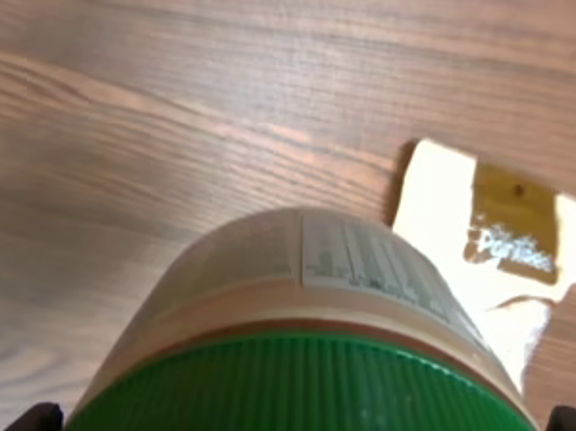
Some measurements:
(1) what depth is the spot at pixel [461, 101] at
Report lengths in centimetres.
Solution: 39.8 cm
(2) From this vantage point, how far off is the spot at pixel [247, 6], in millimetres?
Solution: 361 mm
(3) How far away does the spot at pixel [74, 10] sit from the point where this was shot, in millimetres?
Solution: 341 mm
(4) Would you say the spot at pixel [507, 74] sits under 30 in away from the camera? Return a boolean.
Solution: True
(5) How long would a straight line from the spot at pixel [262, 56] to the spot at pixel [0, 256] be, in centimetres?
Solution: 18.9 cm
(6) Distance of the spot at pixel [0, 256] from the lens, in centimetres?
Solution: 35.2 cm
